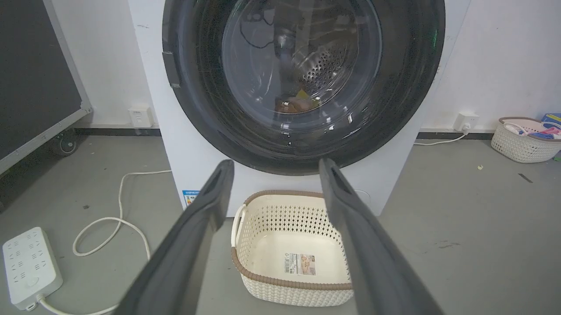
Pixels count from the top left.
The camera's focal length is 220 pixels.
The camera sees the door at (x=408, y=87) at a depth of 40.9 cm.
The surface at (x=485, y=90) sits 102.3 cm from the camera.
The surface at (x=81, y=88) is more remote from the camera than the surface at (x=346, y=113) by 48.8 cm.
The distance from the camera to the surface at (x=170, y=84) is 39.5 cm.
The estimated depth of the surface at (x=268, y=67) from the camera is 45.1 cm.
